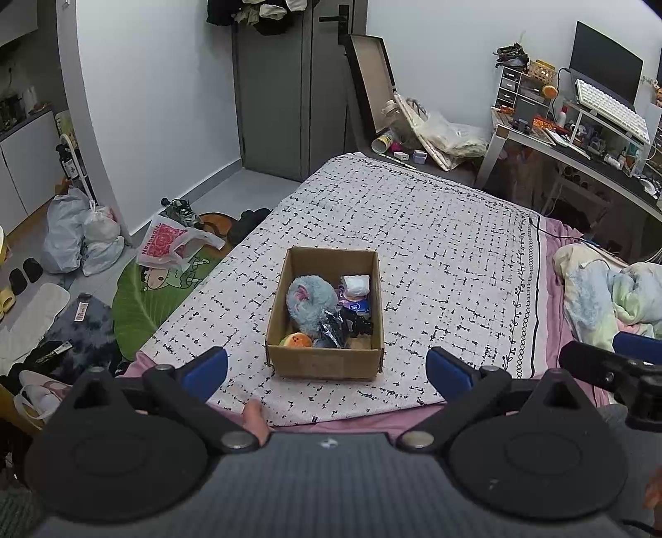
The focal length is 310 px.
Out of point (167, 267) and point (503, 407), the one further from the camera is point (167, 267).
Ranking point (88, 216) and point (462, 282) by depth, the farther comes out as point (88, 216).
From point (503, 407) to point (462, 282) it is 54.9 centimeters.
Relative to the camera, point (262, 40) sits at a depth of 125.5 centimeters.
